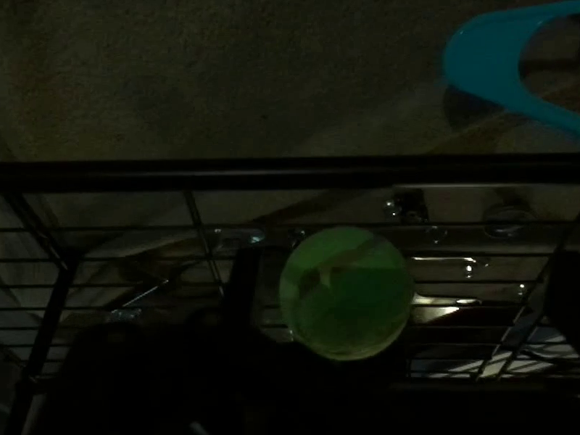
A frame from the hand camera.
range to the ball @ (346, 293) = 23 centimeters
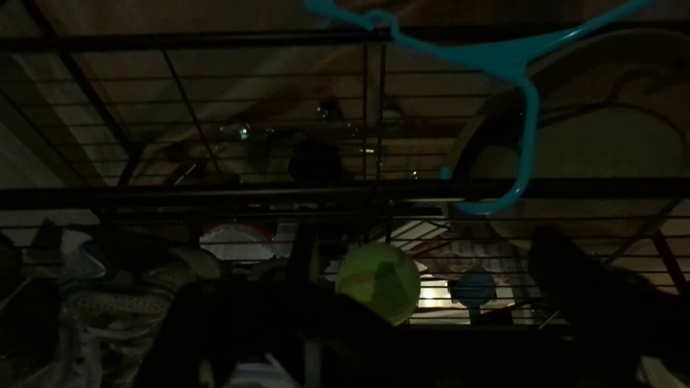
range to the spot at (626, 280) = 12 centimeters
